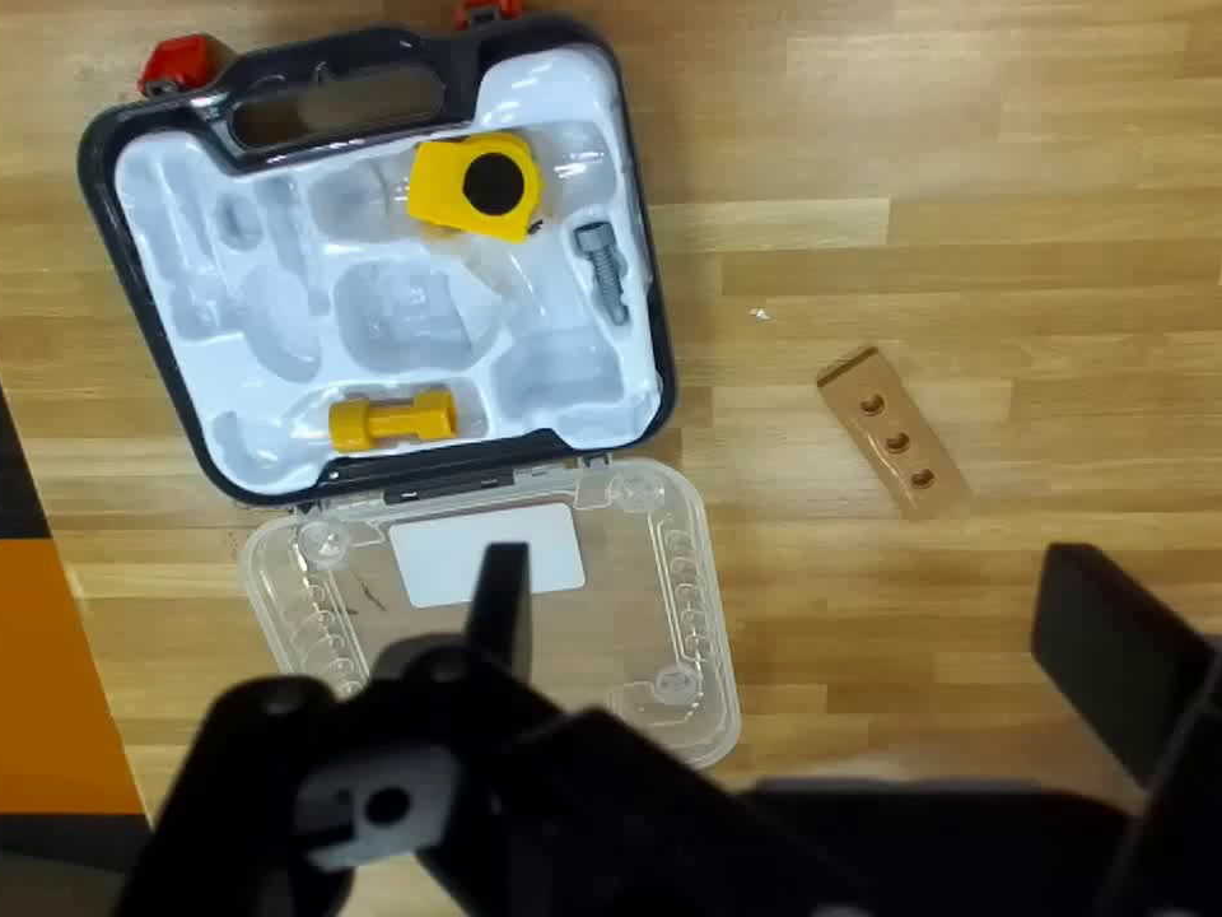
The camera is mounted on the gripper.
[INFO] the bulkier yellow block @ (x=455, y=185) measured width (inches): 2.6
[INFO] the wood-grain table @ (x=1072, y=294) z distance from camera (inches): 20.8
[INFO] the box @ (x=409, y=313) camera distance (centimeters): 51.5
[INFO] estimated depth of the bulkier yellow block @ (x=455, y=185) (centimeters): 46.3
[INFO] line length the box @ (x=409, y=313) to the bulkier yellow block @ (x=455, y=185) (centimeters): 8.3
